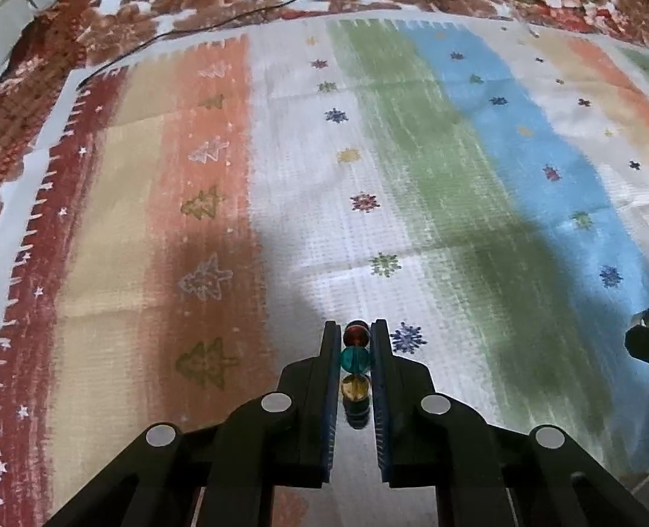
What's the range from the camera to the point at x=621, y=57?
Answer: Maybe 0.474 m.
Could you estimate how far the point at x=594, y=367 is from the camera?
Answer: Roughly 0.211 m from the viewpoint.
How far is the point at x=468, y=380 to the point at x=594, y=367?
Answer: Approximately 0.103 m.
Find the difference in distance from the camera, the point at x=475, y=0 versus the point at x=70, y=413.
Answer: by 0.339 m
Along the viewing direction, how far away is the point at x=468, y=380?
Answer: Close to 0.218 m.
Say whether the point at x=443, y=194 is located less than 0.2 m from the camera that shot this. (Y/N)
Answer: N
